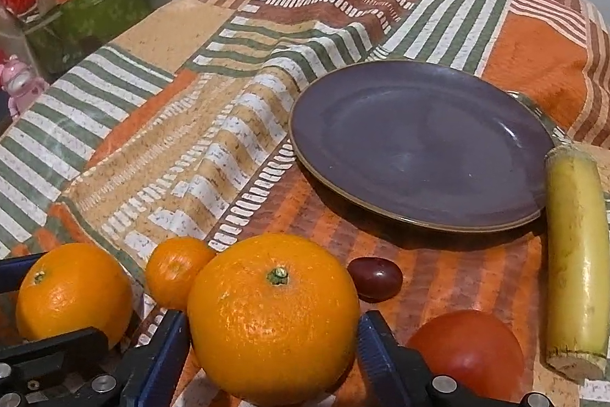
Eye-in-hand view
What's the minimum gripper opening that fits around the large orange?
5.7 cm
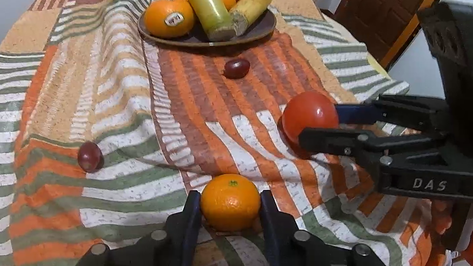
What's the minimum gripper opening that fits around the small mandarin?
3.1 cm
